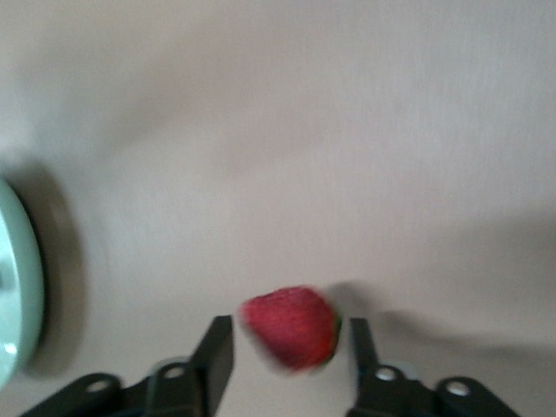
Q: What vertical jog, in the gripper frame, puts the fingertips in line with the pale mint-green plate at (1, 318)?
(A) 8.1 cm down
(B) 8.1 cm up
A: A
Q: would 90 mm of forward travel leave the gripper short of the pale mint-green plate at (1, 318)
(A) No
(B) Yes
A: B
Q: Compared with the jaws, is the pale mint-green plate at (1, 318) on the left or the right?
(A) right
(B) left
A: B
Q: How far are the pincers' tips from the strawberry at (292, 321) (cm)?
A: 1.2 cm.
